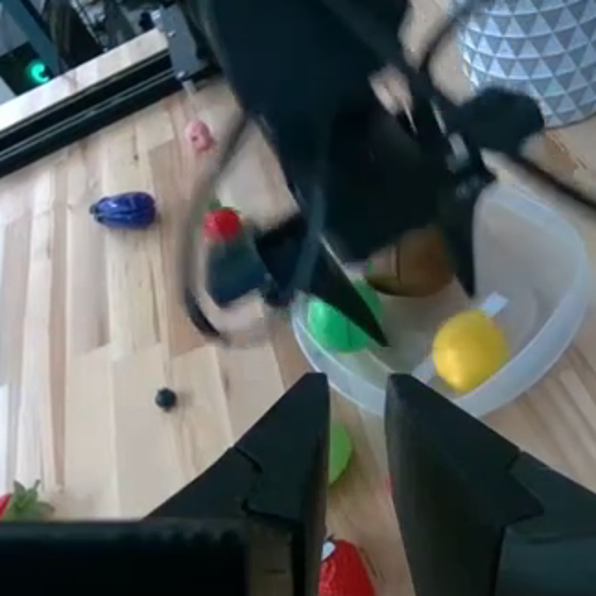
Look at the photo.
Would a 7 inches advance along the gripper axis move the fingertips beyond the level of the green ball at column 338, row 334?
no

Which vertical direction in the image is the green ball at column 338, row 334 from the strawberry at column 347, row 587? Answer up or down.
up

